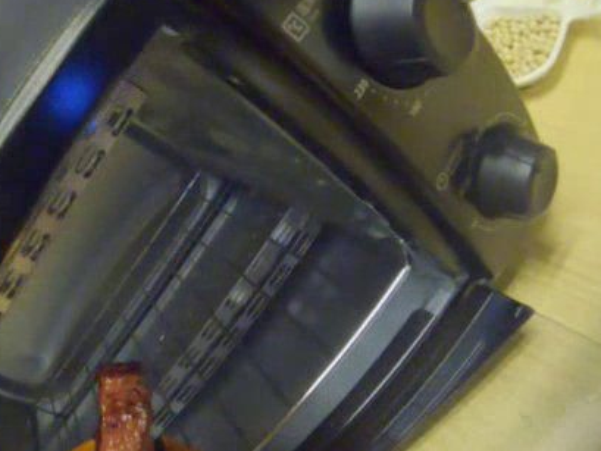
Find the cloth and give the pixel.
No cloth in view, so I can't say.
At which pixel can you see the black toaster oven, and how far away, in millimetres?
(354, 18), 113 millimetres
For the surface at (387, 401) and the surface at (116, 122), whose distance to the camera is larger?
The surface at (387, 401) is deeper.
